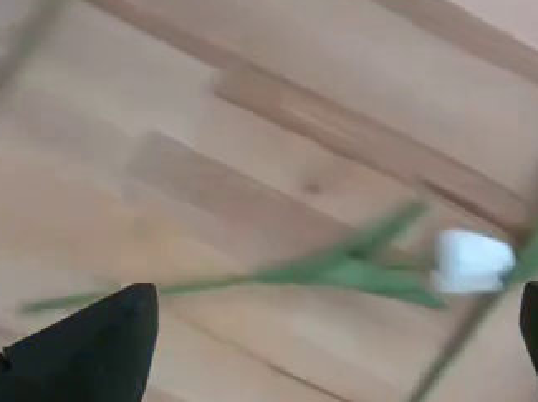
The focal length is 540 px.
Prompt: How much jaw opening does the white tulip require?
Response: Approx. 4.6 centimeters

